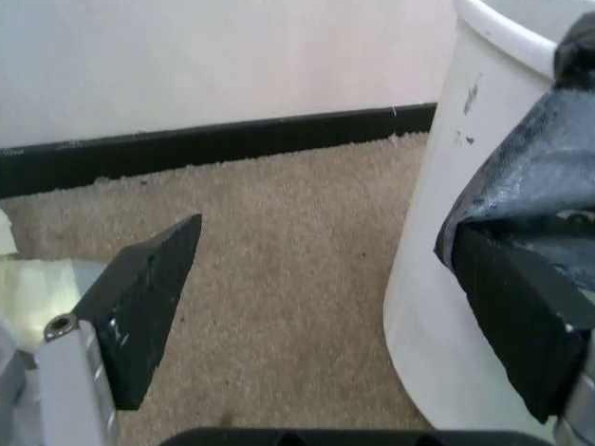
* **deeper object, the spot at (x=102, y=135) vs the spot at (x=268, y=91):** The spot at (x=268, y=91)
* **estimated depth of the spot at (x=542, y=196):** 10.5 cm
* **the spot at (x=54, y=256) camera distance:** 36.4 cm
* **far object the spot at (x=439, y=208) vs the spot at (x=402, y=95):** The spot at (x=402, y=95)
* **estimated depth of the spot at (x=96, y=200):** 42.2 cm
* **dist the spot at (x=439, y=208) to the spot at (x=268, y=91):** 32.7 cm
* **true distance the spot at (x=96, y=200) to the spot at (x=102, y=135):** 6.9 cm
